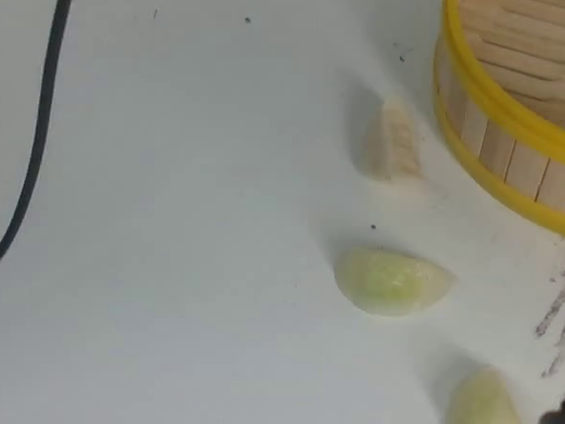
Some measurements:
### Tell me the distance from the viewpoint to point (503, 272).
Approximately 0.448 metres.

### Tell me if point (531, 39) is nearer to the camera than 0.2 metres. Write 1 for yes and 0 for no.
0

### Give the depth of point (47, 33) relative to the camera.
Approximately 0.583 metres.

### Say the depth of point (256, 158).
Approximately 0.505 metres.

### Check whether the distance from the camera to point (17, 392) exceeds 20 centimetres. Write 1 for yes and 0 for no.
1

